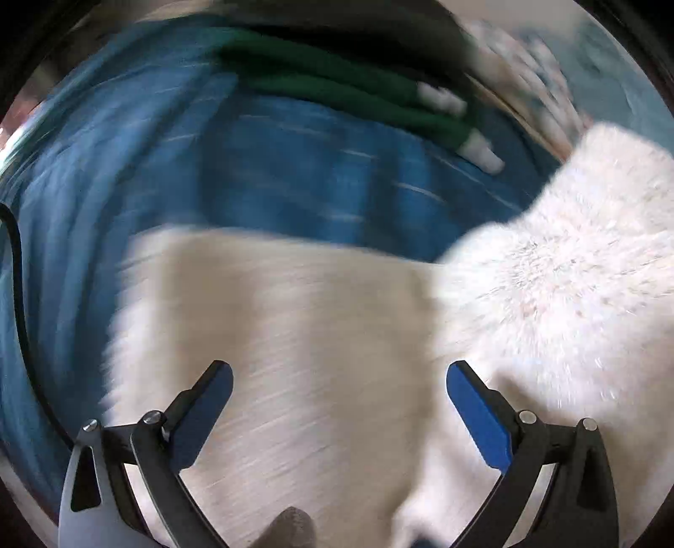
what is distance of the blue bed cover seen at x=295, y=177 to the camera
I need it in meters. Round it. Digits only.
0.18

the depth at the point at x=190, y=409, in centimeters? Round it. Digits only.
7

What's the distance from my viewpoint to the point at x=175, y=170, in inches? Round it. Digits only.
7

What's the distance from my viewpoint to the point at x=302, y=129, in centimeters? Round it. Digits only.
19

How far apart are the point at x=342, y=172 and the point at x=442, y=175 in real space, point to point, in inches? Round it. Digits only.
3

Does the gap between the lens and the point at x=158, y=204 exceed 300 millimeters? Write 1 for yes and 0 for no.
0

